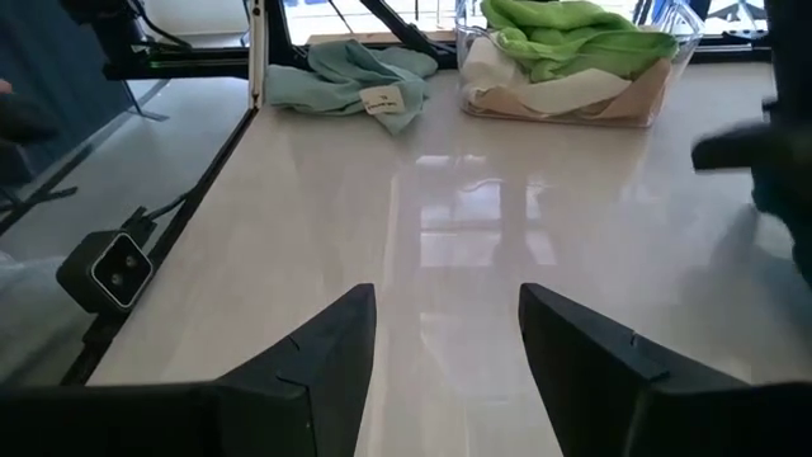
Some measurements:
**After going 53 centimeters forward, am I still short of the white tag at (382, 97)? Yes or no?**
no

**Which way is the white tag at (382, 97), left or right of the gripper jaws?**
left

